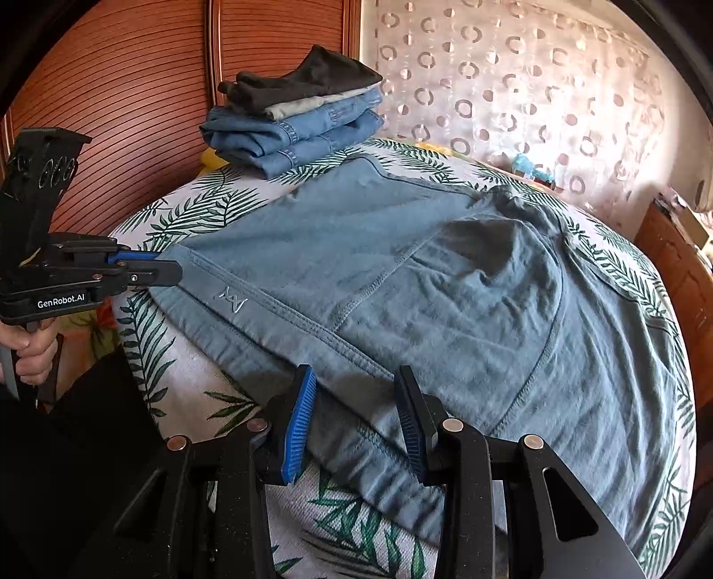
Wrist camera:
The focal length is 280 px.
Relative to the camera, the point at (x=281, y=275) sits at a depth of 18.6 cm.
In this photo, of the point at (x=521, y=162) and the point at (x=386, y=345), the one closer to the camera is the point at (x=386, y=345).
The offset in depth of the point at (x=514, y=377) relative to the point at (x=270, y=423) is 4.8 cm.
The distance from the camera to the point at (x=210, y=449) comes out to 7.2 cm.
The camera sees the point at (x=440, y=128) at a depth of 182.4 cm.
Taking depth into account, the point at (x=270, y=423) and the point at (x=521, y=162) are 225.0 cm apart.
